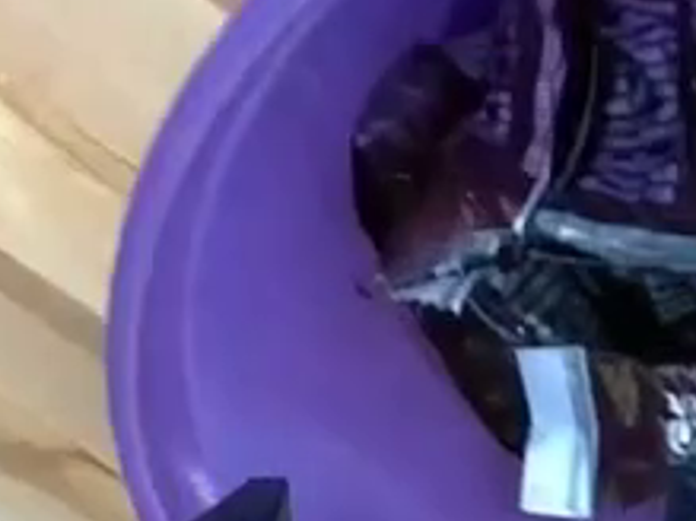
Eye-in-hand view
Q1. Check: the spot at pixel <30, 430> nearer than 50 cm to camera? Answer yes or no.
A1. yes

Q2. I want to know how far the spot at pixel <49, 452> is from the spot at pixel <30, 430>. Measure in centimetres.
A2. 0.9 cm

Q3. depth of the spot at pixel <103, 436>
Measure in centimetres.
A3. 28.6 cm

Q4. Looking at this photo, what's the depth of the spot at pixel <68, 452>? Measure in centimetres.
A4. 29.3 cm

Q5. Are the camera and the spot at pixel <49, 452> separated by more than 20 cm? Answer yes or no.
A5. yes

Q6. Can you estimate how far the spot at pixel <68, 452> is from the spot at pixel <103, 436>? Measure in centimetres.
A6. 1.4 cm

